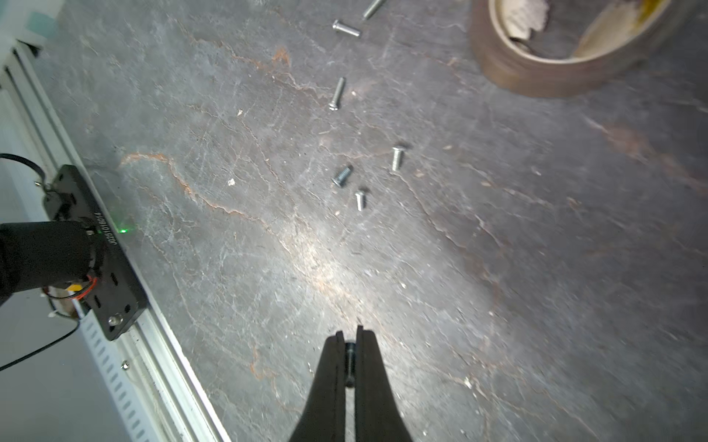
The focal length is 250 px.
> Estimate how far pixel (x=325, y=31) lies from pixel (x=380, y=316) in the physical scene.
Taking depth into account, pixel (x=380, y=316) and pixel (x=325, y=31) are 21.0 centimeters apart.
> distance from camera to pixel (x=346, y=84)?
The image puts pixel (x=346, y=84) at a depth of 19.1 centimeters.
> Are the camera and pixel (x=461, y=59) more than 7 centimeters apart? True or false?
true
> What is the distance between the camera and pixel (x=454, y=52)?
Relative to the camera, pixel (x=454, y=52) sits at a depth of 16.7 centimeters.
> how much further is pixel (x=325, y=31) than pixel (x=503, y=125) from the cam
The front-to-back separation from pixel (x=503, y=125) back to pixel (x=325, y=31) is 3.8 centimeters.
